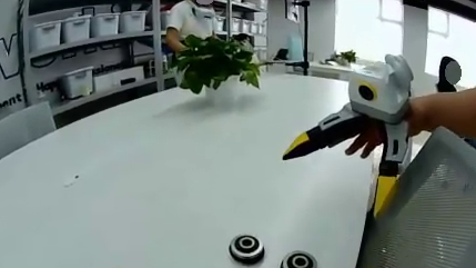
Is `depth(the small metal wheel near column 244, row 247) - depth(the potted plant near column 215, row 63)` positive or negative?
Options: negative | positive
negative
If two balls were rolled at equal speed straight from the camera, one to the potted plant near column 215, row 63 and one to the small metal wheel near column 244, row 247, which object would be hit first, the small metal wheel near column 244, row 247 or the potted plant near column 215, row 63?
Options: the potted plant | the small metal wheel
the small metal wheel
